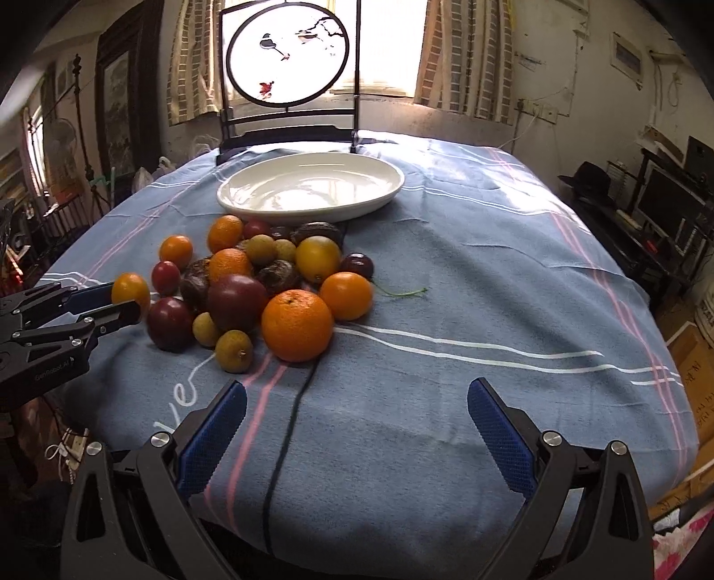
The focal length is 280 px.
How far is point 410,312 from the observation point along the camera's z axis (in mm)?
206

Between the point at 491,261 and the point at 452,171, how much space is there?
33.4 centimetres

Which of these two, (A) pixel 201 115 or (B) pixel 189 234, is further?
(A) pixel 201 115

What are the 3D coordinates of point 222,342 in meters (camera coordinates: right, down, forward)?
(-0.083, 0.023, 0.152)

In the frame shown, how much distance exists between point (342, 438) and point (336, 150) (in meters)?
0.649

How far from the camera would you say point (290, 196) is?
358 millimetres

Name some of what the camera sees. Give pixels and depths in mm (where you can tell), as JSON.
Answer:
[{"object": "large orange", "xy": [296, 324], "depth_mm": 154}, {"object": "plate", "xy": [312, 188], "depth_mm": 379}, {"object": "held fruit", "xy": [130, 290], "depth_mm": 156}, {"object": "thin black cable", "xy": [289, 429]}]

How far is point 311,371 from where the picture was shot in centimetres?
16.1

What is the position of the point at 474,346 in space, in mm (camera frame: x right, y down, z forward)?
(82, 30, 182)

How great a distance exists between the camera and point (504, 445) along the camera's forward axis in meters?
0.073

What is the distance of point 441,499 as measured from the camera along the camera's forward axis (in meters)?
0.100

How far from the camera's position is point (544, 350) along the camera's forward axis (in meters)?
0.174

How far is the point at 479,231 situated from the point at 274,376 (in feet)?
0.910

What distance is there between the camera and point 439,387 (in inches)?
6.06

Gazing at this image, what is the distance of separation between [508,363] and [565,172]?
1.458 meters

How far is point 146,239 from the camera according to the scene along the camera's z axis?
0.965 feet

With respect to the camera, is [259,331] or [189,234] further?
[189,234]

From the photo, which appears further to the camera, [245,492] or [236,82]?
[236,82]
